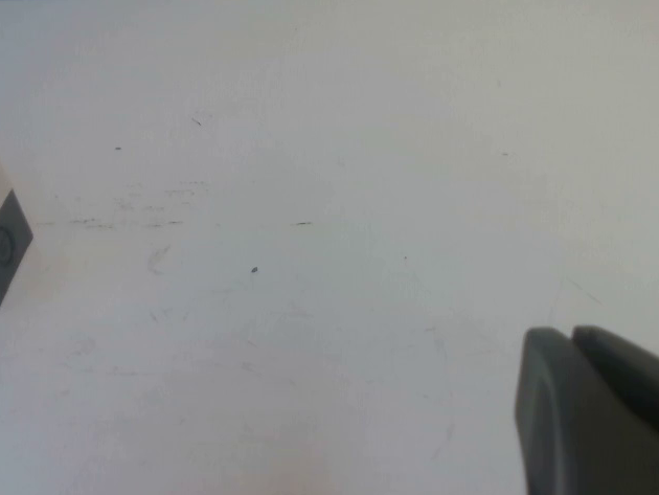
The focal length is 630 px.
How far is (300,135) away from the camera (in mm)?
453

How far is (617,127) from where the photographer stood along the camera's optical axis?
432 mm

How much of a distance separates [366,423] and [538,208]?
0.590 ft

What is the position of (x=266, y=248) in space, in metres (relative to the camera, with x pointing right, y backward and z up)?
(-0.037, -0.368, -0.001)

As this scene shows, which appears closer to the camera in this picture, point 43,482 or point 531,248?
point 43,482

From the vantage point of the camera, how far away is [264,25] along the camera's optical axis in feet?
1.864

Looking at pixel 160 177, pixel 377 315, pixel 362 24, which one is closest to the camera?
pixel 377 315

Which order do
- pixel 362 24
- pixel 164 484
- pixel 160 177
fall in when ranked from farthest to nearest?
pixel 362 24 → pixel 160 177 → pixel 164 484

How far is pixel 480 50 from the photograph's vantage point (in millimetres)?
519

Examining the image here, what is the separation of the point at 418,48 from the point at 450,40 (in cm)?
2.9

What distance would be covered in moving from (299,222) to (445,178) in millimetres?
99

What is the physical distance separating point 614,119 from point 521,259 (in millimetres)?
161

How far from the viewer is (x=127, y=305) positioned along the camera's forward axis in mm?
341

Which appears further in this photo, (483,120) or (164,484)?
(483,120)

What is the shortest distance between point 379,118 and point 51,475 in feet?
1.030

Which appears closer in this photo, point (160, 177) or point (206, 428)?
point (206, 428)

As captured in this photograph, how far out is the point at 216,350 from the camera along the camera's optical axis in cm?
31.0

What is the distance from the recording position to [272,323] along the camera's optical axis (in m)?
0.322

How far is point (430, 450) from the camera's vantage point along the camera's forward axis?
0.255 meters

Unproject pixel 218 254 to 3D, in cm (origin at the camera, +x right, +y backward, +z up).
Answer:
(-6.5, -36.7, -0.4)

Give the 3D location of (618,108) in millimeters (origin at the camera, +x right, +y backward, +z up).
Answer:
(202, -449, 97)

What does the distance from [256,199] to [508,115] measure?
19.1cm

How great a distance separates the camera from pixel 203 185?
0.419 meters
